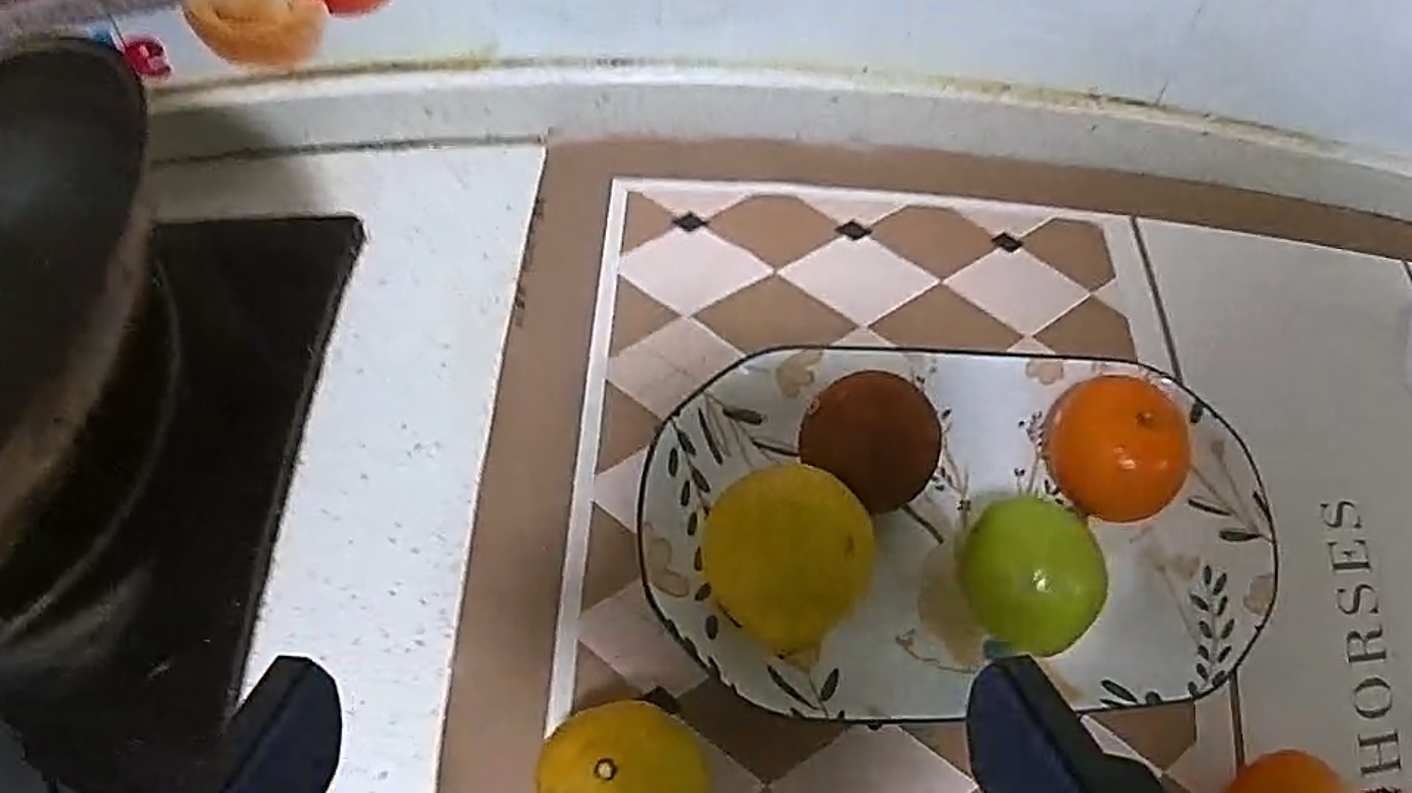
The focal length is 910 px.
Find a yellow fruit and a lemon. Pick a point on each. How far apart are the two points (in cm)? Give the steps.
Yellow fruit: at (622, 774), depth: about 27.1 cm
Lemon: at (786, 541), depth: about 30.0 cm
Difference in the image plane: about 9.0 cm
Depth difference = 30.0 - 27.1 = 2.9 cm
Distance = sqrt(difference in the image plane^2 + depth difference^2) = sqrt(9.0^2 + 2.9^2) = 9.5 cm
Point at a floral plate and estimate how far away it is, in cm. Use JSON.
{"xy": [1187, 608], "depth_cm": 33.4}
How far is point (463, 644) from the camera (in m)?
0.351
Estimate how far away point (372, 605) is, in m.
0.361
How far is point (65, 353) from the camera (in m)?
0.251
